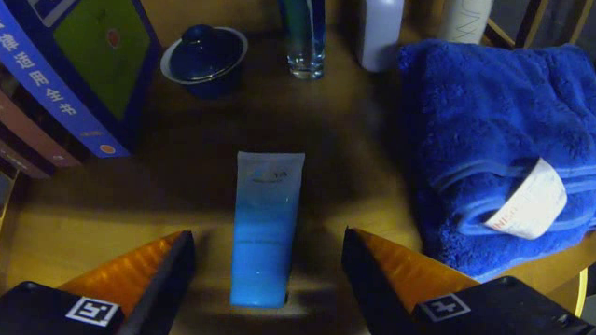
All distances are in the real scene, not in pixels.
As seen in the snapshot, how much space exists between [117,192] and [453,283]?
246mm

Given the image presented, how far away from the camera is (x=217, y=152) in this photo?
240 mm

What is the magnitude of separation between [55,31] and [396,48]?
0.274 m

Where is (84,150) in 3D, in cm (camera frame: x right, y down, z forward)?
(-20.2, -1.0, 24.1)

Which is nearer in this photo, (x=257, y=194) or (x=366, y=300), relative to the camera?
(x=366, y=300)

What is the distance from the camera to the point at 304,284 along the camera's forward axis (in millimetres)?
189

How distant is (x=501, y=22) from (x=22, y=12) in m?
0.439

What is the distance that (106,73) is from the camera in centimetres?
20.3

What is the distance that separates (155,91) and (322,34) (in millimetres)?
179

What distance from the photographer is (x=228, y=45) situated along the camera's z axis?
0.771ft

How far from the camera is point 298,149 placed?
0.237 meters

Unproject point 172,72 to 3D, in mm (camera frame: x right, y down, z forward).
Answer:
(-106, -90, 230)

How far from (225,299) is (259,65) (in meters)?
0.241

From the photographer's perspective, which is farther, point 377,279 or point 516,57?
point 516,57

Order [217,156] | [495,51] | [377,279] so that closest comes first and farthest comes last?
[377,279]
[495,51]
[217,156]

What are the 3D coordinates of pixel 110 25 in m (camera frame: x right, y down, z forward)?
(-0.163, -0.136, 0.201)

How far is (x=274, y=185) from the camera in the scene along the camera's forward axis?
0.709 ft

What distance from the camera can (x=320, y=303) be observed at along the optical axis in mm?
181

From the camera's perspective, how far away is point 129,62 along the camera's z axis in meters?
0.240

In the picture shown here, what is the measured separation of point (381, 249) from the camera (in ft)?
0.429

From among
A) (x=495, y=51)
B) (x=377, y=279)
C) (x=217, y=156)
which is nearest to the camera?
(x=377, y=279)

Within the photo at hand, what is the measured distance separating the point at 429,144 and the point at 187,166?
0.180 metres

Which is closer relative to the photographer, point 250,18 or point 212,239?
point 212,239
